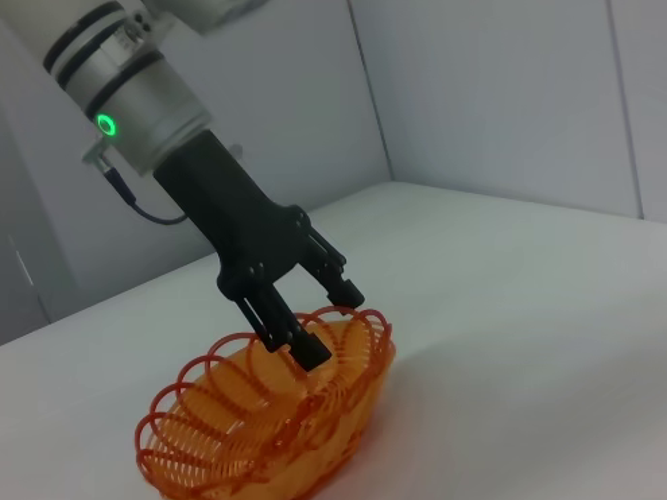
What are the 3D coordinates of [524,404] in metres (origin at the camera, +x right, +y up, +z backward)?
(0.109, -0.088, -0.469)

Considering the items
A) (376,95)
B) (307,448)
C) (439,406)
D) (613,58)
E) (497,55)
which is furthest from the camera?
(376,95)

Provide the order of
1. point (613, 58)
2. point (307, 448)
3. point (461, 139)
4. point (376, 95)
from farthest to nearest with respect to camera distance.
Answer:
point (376, 95), point (461, 139), point (613, 58), point (307, 448)

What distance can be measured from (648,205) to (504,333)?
0.649ft

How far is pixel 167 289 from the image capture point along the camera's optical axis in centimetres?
86.8

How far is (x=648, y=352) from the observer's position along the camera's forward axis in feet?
1.592

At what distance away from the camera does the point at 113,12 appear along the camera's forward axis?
42.3cm

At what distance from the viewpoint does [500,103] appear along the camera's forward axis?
79.0 centimetres

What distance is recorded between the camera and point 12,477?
0.560 metres

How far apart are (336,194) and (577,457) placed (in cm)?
65.8

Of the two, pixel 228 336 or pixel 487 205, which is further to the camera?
pixel 487 205

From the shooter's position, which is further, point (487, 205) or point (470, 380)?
point (487, 205)

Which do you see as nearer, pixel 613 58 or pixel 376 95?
pixel 613 58

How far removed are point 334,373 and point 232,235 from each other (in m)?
0.118

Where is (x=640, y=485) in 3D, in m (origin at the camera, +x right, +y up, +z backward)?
(0.140, -0.108, -0.380)

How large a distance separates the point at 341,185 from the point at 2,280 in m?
0.652

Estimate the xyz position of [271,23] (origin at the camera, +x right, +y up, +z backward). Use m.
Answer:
(-0.072, 0.262, -0.953)

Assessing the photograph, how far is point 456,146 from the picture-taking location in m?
0.896

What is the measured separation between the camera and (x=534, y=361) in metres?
0.512

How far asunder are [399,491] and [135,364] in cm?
33.8

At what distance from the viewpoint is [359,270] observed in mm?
759

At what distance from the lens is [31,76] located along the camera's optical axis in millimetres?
861

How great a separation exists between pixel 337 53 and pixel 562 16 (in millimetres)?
376
